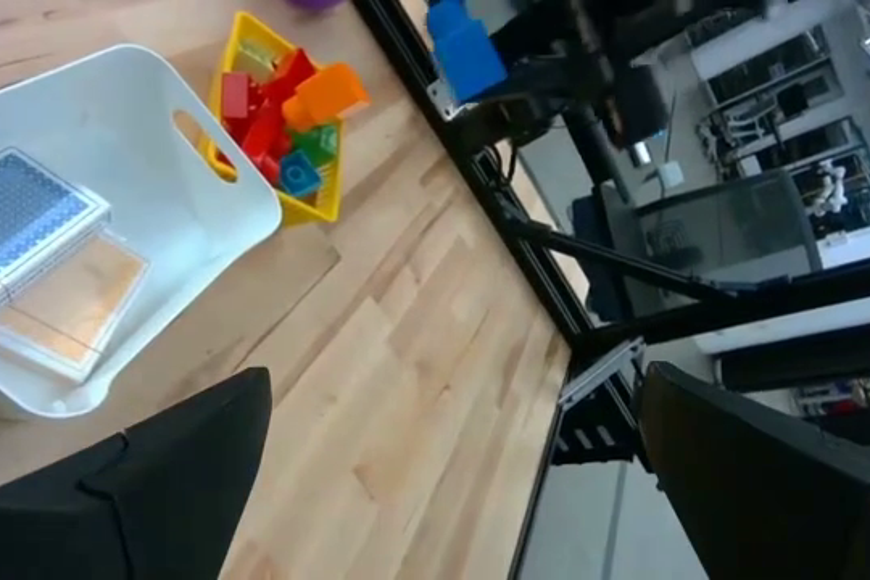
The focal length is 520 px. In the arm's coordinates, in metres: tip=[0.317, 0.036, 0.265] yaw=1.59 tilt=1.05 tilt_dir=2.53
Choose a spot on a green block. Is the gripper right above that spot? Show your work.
Green block: pixel (316, 142)
Spot straight below the gripper: (62, 474)
Error right in the picture: about 0.103 m
Error up in the picture: about 0.256 m
Picture right, in the arm's axes = (cos(yaw), sin(yaw)) = (cos(1.59), sin(1.59)) = (-0.019, 1.000)
Picture up, in the arm's axes = (-sin(yaw), cos(yaw)) = (-1.000, -0.019)
Move = error right * picture right + error up * picture up = 0.103 * (-0.019, 1.000) + 0.256 * (-1.000, -0.019) = (-0.258, 0.098) m
Target = tip + move = (0.317, 0.036) + (-0.258, 0.098) = (0.059, 0.134) m
Length of the move = sqrt((-0.258)^2 + 0.098^2) = 0.276 m
Lined up (within 0.02 m)? 0.276 >= 0.02, so no
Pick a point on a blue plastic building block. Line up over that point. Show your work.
Blue plastic building block: pixel (471, 65)
Spot straight below the gripper: (62, 474)
Error right in the picture: about 0.103 m
Error up in the picture: about 0.223 m
Picture right, in the arm's axes = (cos(yaw), sin(yaw)) = (cos(1.59), sin(1.59)) = (-0.019, 1.000)
Picture up, in the arm's axes = (-sin(yaw), cos(yaw)) = (-1.000, -0.019)
Move = error right * picture right + error up * picture up = 0.103 * (-0.019, 1.000) + 0.223 * (-1.000, -0.019) = (-0.225, 0.099) m
Target = tip + move = (0.317, 0.036) + (-0.225, 0.099) = (0.092, 0.135) m
Length of the move = sqrt((-0.225)^2 + 0.099^2) = 0.246 m
Lined up before moving (within 0.02 m)? 0.246 >= 0.02, so no
